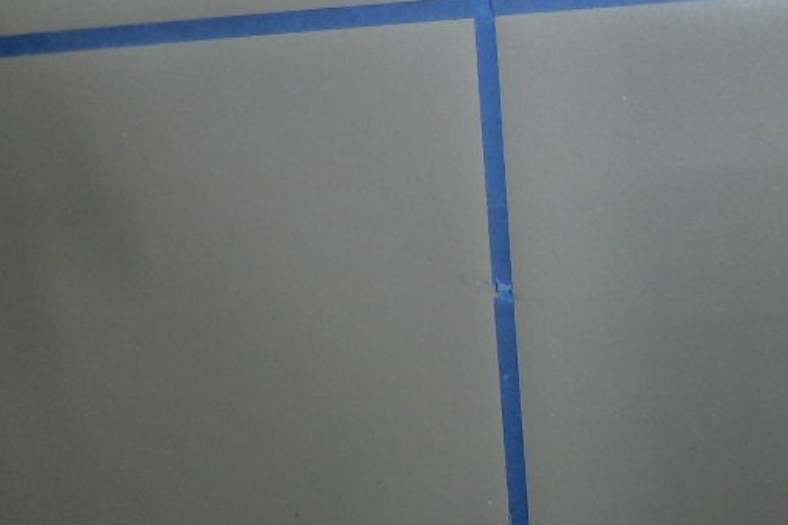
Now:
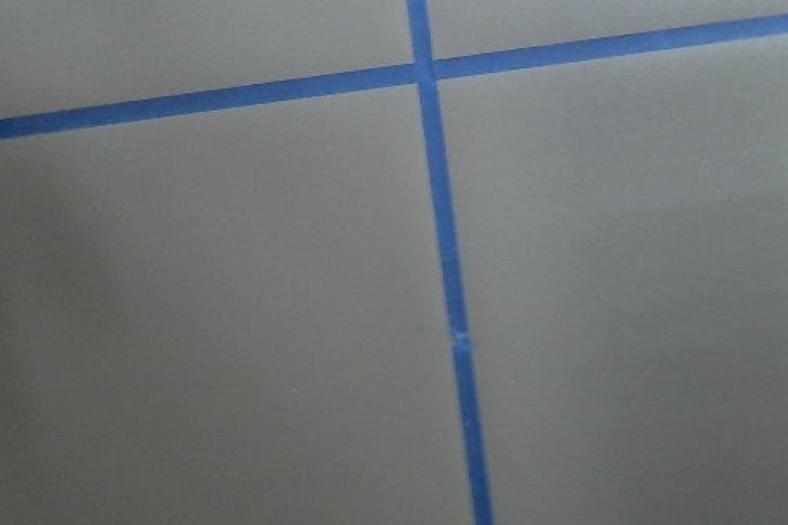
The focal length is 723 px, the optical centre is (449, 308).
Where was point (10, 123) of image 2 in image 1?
[44, 38]
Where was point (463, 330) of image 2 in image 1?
[507, 282]
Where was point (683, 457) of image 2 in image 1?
[723, 425]
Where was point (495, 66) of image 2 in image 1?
[557, 4]
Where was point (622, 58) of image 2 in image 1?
[693, 3]
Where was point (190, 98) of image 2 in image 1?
[234, 22]
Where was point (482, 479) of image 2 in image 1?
[517, 435]
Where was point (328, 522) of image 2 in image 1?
[357, 470]
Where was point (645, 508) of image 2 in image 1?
[681, 474]
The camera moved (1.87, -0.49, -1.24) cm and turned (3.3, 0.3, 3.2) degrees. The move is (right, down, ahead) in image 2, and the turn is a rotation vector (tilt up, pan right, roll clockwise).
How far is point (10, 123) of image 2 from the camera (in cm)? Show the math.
In image 1: (44, 38)
Lens distortion: small
Without the rotation = (44, 38) rotated by (-3.3, -0.3, -3.2) degrees = (34, 106)
Shift in x = 34 - 10 = 24 px
Pixels from centre = 34 - 449 = -415 px
Depth = (focal length * move right - pixels from centre * move ahead) / shift = (723 * 1.87 - (-415) * (-1.24)) / 24 = (1352.01 - 514.6) / 24 = 837.41 / 24 = 34.9 cm
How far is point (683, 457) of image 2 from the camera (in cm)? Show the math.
In image 1: (723, 425)
Lens distortion: small
Without the rotation = (723, 425) rotated by (-3.3, -0.3, -3.2) degrees = (729, 452)
Shift in x = 729 - 683 = 46 px
Pixels from centre = 729 - 449 = 280 px
Depth = (focal length * move right - pixels from centre * move ahead) / shift = (723 * 1.87 - 280 * (-1.24)) / 46 = (1352.01 - (-347.2)) / 46 = 1699.21 / 46 = 36.9 cm
